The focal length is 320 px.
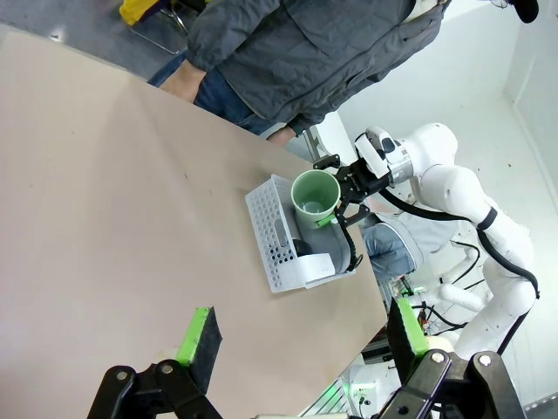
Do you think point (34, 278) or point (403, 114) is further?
point (403, 114)

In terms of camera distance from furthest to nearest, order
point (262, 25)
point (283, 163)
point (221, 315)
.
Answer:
point (283, 163) → point (262, 25) → point (221, 315)

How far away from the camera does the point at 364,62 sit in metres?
0.663

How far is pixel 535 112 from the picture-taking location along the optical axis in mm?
2189

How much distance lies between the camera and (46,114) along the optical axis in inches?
11.61

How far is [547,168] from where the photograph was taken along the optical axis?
2328mm

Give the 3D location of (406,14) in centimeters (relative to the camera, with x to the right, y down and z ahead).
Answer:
(28.6, -44.7, 56.9)

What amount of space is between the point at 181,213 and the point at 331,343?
45.3 centimetres

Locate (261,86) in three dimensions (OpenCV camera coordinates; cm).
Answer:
(-4.0, -30.1, 70.6)

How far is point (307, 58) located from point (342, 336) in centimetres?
65.8

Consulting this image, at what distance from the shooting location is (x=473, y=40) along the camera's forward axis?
199.0cm

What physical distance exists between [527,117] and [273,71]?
10.295 feet

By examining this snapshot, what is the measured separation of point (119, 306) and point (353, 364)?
3.027 ft

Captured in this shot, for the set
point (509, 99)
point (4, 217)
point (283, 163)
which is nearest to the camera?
point (4, 217)

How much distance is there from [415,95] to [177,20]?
229.9 centimetres

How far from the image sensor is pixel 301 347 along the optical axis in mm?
567

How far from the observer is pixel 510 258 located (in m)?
0.501

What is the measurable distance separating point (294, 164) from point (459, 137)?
284.7 cm

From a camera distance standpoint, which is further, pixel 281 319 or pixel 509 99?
pixel 509 99

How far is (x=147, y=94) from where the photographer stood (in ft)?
1.543

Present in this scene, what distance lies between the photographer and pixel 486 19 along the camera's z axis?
176.8 cm

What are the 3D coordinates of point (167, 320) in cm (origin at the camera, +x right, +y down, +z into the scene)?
(-13.5, 12.9, 35.4)
